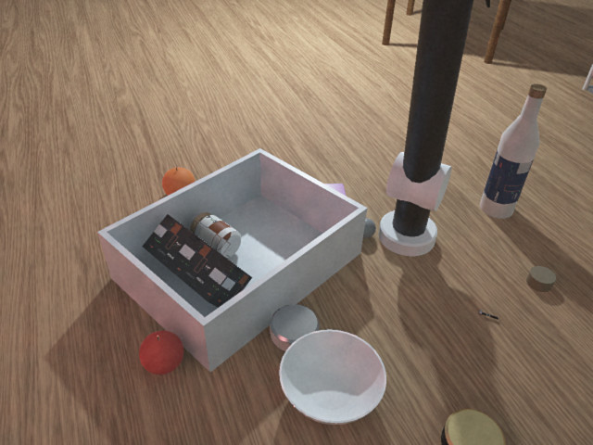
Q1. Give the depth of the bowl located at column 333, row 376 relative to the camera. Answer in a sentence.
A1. The depth of the bowl located at column 333, row 376 is 83.7cm.

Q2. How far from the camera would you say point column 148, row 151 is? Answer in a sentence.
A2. From where the picture was taken, point column 148, row 151 is about 134.4cm away.

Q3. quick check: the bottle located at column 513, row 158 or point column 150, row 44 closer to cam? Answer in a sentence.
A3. In the depth comparison of the bottle located at column 513, row 158 and point column 150, row 44, the closer one is the bottle located at column 513, row 158.

